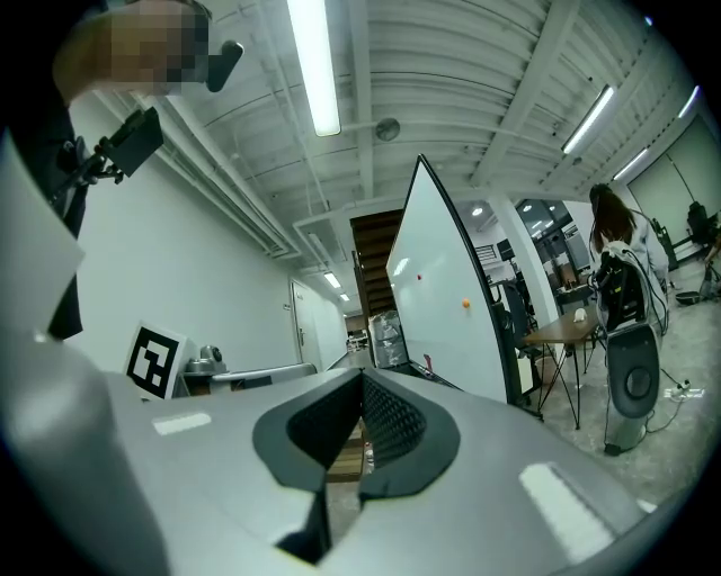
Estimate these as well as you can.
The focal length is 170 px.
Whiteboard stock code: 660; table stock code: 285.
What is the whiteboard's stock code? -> The whiteboard's stock code is 660.
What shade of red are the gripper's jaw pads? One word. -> Black
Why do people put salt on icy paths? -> Salt lowers the freezing point of water, which helps melt the ice.
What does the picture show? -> A fisheye view past a gripper's dark jaws shows a workspace with a whiteboard, a black-and-white square marker, a table and a person with long hair.
Quick one: how much further out is point (285, 200) than point (415, 263) (centimetres)? Just the number. -> 102
Less than 60 cm from the camera: is that where point (359, 161) is? Yes or no? -> No.
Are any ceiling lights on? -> Yes, several are lit.
what depth is the whiteboard at (446, 298) at
I need it in centimetres. Just the number. -> 61
